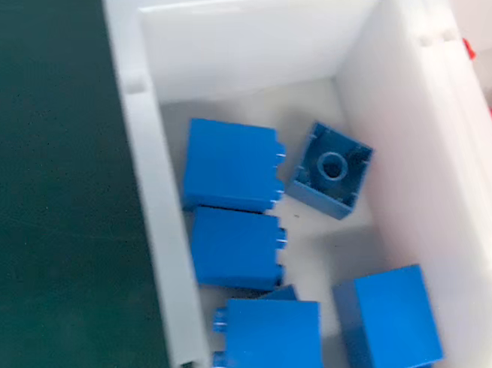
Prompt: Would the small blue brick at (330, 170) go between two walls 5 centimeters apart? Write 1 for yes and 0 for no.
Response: 1

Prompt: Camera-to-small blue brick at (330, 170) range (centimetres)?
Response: 24.8

